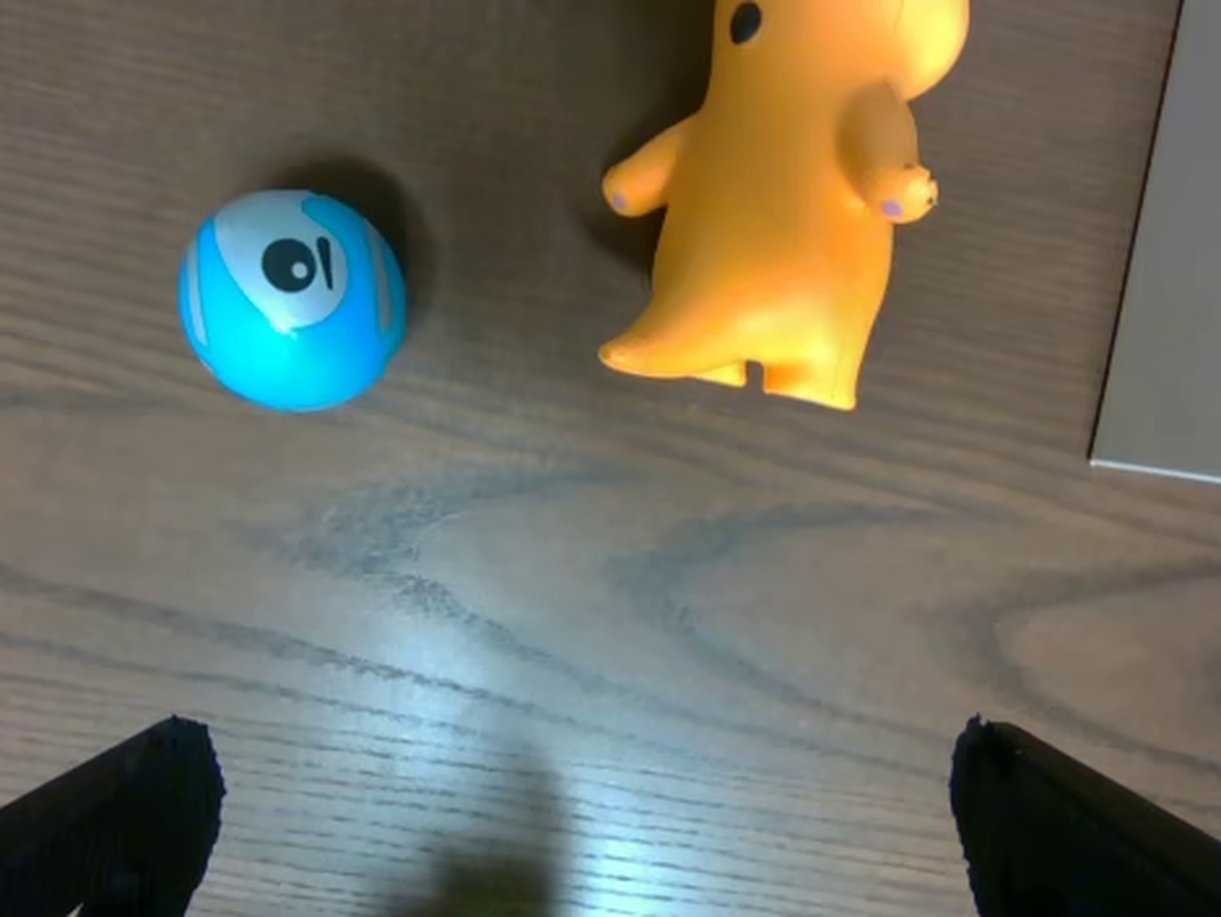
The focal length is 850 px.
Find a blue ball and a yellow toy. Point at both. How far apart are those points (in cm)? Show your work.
Blue ball: pixel (292, 281), depth: about 20.4 cm
Yellow toy: pixel (788, 177), depth: about 20.5 cm
Offset in the image plane: about 12.3 cm
Depth offset = 20.5 - 20.4 = 0.1 cm
Straight-line distance = sqrt(offset in the image plane^2 + depth offset^2) = sqrt(12.3^2 + 0.1^2) = 12.3 cm
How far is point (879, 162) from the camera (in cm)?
19.0
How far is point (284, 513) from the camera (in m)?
0.27
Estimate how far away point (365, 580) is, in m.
0.27
